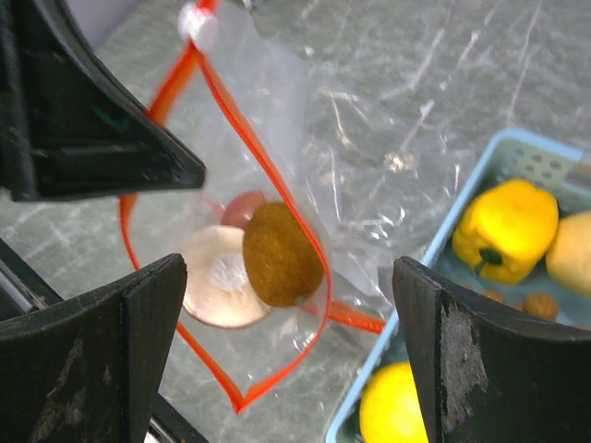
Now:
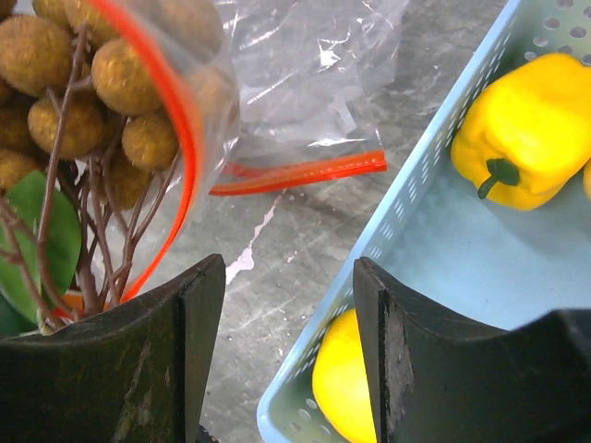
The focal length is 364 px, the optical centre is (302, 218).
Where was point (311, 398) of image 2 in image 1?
[358, 434]
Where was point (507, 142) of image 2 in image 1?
[492, 235]
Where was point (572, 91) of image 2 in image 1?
[530, 205]
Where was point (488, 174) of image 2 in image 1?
[480, 258]
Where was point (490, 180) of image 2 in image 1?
[482, 262]
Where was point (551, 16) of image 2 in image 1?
[512, 157]
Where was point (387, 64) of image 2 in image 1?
[399, 177]
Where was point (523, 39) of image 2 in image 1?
[495, 169]
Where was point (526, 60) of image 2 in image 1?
[498, 182]
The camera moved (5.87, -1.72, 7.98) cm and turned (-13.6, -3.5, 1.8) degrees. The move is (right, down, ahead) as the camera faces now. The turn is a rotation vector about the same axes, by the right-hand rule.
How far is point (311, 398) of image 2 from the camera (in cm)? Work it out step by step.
In image 1: (358, 434)
Lens distortion: small
With the camera's turn undone = (358, 434) rotated by (13.6, 3.5, -1.8) degrees = (379, 330)
Parallax in x = 379 − 311 = 68 px
Pixels from centre = 379 − 302 = 77 px
Depth = (focal length × move right − pixels from centre × move ahead) ÷ parallax = (364 × 5.87 − 77 × 7.98) ÷ 68 = (2136.68 − 614.46) ÷ 68 = 1522.22 ÷ 68 = 22.4 cm
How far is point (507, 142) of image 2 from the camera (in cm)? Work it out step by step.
In image 1: (492, 235)
Lens distortion: small
With the camera's turn undone = (492, 235) rotated by (13.6, 3.5, -1.8) degrees = (525, 140)
Parallax in x = 525 − 507 = 18 px
Pixels from centre = 525 − 302 = 223 px
Depth = (focal length × move right − pixels from centre × move ahead) ÷ parallax = (364 × 5.87 − 223 × 7.98) ÷ 18 = (2136.68 − 1779.54) ÷ 18 = 357.14 ÷ 18 = 19.8 cm
